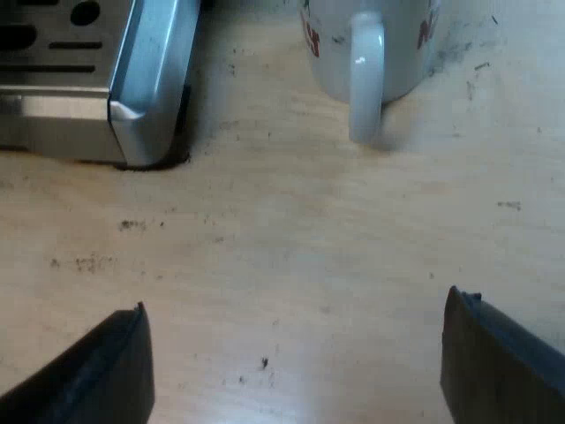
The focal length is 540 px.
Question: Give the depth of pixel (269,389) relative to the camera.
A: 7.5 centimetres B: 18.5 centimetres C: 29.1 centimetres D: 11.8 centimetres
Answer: C

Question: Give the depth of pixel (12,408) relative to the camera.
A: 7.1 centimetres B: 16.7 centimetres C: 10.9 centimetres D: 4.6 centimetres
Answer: A

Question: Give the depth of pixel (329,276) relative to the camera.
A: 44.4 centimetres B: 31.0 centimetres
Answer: B

